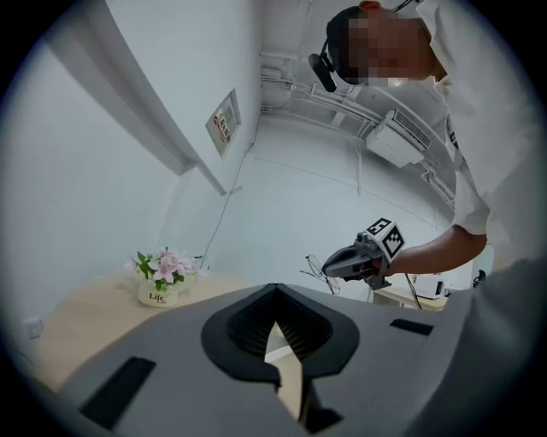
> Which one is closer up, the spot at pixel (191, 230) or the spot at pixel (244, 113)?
spot at pixel (191, 230)
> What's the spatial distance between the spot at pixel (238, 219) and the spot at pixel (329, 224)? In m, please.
1.20
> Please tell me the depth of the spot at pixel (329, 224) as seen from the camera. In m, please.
1.66
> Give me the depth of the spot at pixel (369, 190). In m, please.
1.79
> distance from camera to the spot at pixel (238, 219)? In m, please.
1.59
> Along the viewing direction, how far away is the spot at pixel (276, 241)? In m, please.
1.58
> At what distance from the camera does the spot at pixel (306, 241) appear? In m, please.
1.60
